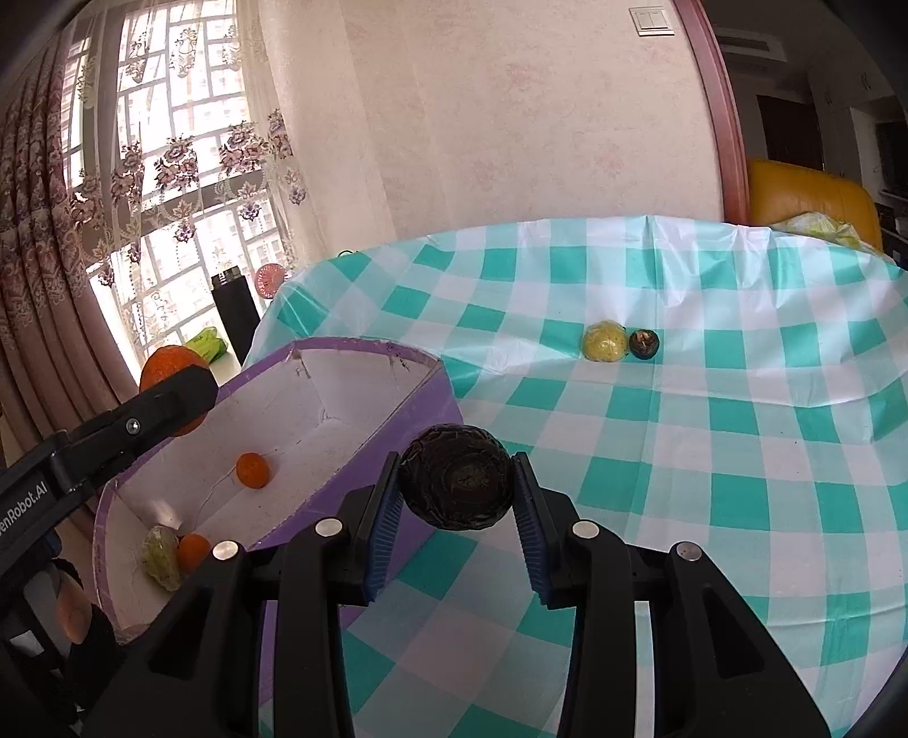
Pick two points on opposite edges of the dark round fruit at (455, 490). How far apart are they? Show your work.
Real span: about 3.5 cm
Edges: (455, 424), (455, 529)
Apparent span = 529 - 424 = 105 px
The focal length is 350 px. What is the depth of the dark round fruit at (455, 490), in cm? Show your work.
Depth = focal length * real span / apparent span = 350 * 3.5 / 105 = 11.7 cm
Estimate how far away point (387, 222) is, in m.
0.853
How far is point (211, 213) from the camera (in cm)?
81.4
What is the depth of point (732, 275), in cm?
34.8
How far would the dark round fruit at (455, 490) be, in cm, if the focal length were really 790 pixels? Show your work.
Depth = focal length * real span / apparent span = 790 * 3.5 / 105 = 26.3 cm
